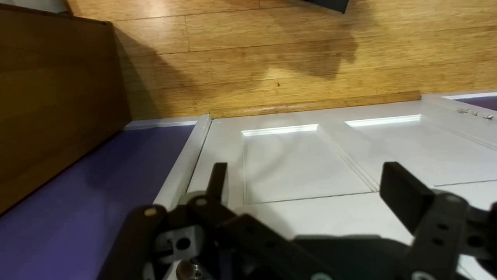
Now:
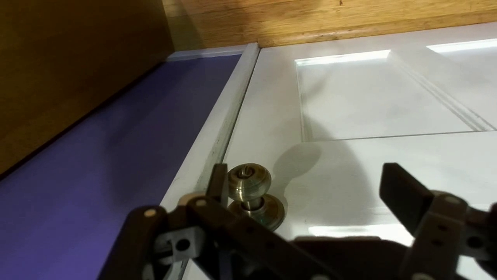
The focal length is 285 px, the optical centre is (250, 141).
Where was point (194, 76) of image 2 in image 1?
[151, 145]
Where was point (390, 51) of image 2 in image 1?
[317, 125]
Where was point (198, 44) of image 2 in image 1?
[155, 115]
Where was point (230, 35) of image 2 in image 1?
[184, 107]
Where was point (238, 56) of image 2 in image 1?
[192, 126]
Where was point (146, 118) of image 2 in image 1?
[104, 187]
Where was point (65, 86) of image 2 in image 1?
[26, 158]
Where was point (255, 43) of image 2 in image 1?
[208, 115]
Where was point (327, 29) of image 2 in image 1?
[269, 105]
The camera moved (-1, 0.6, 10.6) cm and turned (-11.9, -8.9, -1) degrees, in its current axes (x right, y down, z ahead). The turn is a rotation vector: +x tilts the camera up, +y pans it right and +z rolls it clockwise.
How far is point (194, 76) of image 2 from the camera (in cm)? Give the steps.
In image 1: (151, 145)
Lens distortion: small
Without the rotation = (151, 145) rotated by (11.9, 8.9, 1) degrees = (198, 85)
Disparity in y = 85 - 76 = 9 px, too small to triangulate
Estimated depth ≈ 88.2 cm
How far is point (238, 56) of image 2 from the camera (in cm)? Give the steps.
In image 1: (192, 126)
Lens distortion: small
Without the rotation = (192, 126) rotated by (11.9, 8.9, 1) degrees = (237, 65)
Disparity in y = 65 - 56 = 9 px, too small to triangulate
Estimated depth ≈ 105.8 cm
